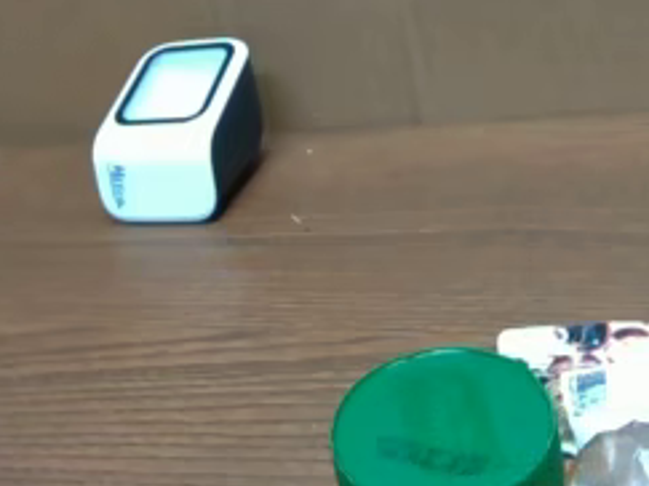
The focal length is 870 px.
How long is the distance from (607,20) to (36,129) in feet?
1.656

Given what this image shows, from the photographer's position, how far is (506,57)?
610 mm

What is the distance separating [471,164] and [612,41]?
13.1 cm

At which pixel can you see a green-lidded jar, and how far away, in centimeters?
[442,484], 23.3 centimeters

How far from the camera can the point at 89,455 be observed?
1.323 ft

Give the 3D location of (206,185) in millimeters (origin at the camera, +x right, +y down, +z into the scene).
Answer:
(-76, -39, 567)

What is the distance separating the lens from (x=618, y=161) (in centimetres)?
54.5

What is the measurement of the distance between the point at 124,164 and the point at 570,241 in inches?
11.50

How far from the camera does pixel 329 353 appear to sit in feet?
1.418

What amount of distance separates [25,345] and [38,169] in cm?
27.1

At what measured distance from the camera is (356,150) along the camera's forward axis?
63.5cm

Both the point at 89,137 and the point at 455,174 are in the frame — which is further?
the point at 89,137

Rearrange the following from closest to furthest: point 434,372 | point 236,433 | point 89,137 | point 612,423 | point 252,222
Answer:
point 434,372, point 612,423, point 236,433, point 252,222, point 89,137

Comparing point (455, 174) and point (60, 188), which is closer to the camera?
point (455, 174)

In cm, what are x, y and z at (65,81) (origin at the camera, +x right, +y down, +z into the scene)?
(-22.4, -14.1, 74.6)

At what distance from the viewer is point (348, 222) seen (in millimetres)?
543

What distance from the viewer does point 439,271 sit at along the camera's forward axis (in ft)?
1.567

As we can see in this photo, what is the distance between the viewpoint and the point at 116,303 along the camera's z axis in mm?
514
